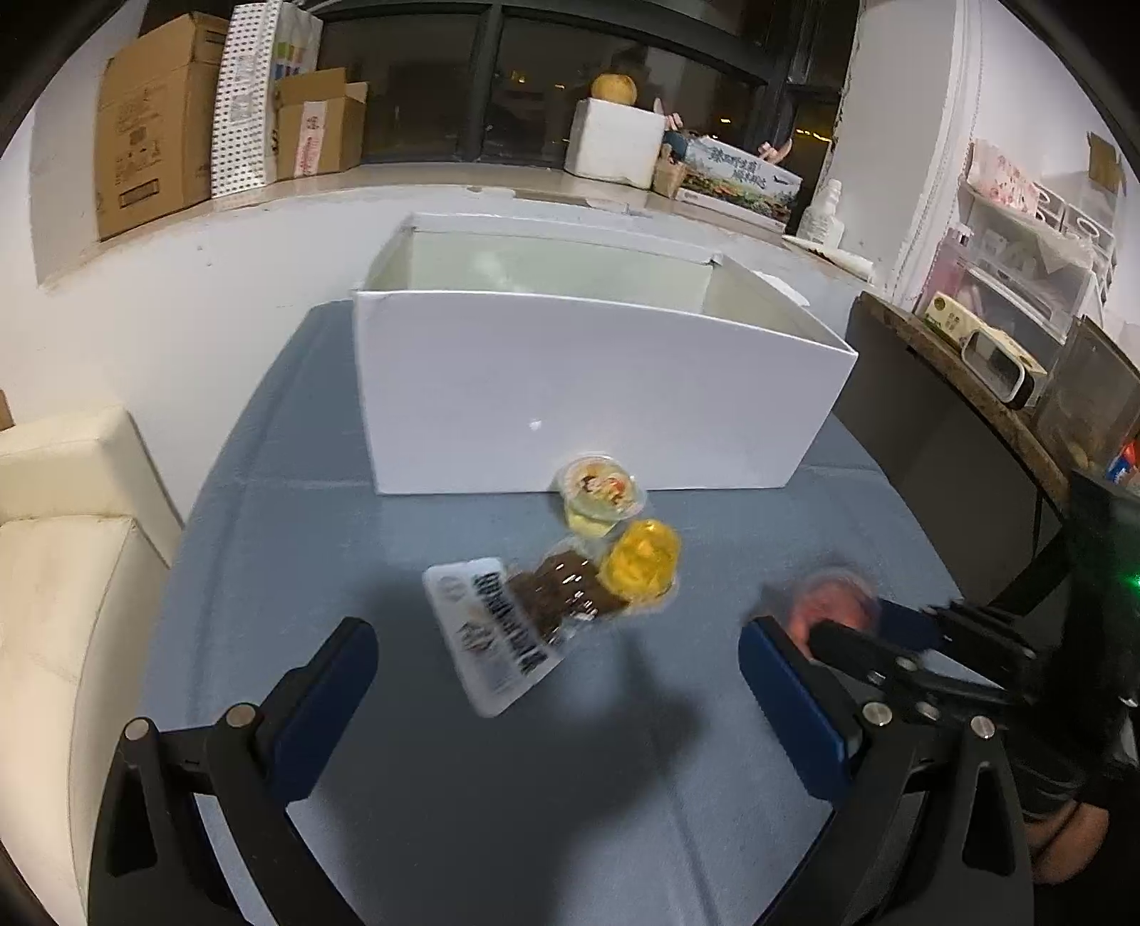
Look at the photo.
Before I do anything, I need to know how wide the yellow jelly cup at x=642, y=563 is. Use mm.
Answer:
36 mm
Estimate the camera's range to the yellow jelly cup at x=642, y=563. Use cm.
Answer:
20.3 cm
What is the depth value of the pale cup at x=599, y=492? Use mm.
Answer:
226 mm
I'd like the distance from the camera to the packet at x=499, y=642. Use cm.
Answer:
18.8 cm
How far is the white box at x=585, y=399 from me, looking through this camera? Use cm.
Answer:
21.3 cm
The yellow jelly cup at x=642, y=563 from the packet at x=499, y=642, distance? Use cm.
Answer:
7.5 cm
